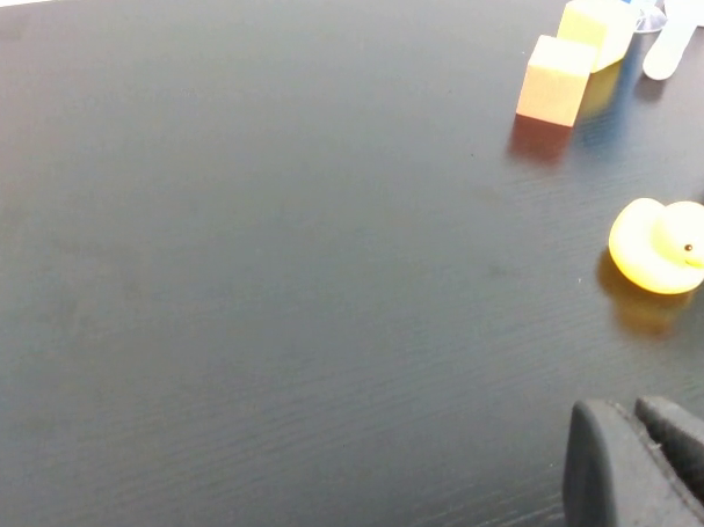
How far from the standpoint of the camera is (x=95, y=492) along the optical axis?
258 mm

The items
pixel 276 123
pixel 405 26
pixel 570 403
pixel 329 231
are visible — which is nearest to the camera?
pixel 570 403

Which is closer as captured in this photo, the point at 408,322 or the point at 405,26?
the point at 408,322

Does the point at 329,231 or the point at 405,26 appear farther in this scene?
the point at 405,26

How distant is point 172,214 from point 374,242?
10.6cm

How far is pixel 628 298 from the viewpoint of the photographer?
0.341 meters

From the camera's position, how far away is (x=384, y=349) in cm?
31.1

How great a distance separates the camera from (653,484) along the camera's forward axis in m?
0.084

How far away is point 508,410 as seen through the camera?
29.1cm

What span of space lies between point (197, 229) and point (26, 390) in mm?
114

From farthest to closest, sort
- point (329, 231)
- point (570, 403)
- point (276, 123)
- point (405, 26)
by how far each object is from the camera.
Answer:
point (405, 26) > point (276, 123) > point (329, 231) > point (570, 403)

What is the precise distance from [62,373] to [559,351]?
21.3cm

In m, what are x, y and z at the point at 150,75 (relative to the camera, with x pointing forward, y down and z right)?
(0.465, -0.122, -0.131)

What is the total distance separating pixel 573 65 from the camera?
421 millimetres

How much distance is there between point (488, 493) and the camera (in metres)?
0.265

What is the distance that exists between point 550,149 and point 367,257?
5.87 inches

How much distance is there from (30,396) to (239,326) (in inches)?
3.46

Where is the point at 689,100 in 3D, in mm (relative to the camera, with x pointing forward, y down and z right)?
(474, -109, 225)

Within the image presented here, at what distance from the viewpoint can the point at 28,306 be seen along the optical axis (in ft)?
1.048

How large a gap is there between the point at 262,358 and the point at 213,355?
0.021 meters

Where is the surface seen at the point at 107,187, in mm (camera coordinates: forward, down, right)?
(382, -41, -131)

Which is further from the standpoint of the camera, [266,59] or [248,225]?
[266,59]

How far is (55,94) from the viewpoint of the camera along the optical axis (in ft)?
1.453
